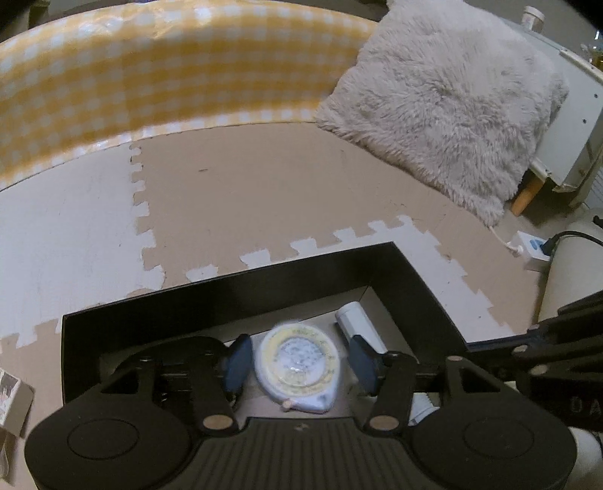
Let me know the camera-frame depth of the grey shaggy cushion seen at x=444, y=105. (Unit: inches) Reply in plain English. The distance between the lens and the grey shaggy cushion seen at x=444, y=105 is 12.2 inches.
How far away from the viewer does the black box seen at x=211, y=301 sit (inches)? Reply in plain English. The range from the camera to the black box seen at x=211, y=301 is 5.7 inches.
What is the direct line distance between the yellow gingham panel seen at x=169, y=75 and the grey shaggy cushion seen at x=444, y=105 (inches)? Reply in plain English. A straight line from the yellow gingham panel seen at x=169, y=75 to the grey shaggy cushion seen at x=444, y=105 would be 15.2 inches long.
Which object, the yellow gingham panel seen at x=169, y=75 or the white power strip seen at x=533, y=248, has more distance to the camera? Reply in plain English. In this photo, of the yellow gingham panel seen at x=169, y=75 and the white power strip seen at x=533, y=248, the more distant one is the white power strip.
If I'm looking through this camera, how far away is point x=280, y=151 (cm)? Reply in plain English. The range from the camera to point x=280, y=151 is 36.3 centimeters.
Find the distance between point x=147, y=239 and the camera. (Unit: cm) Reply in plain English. Point x=147, y=239 lies at roughly 22.6 centimeters from the camera.
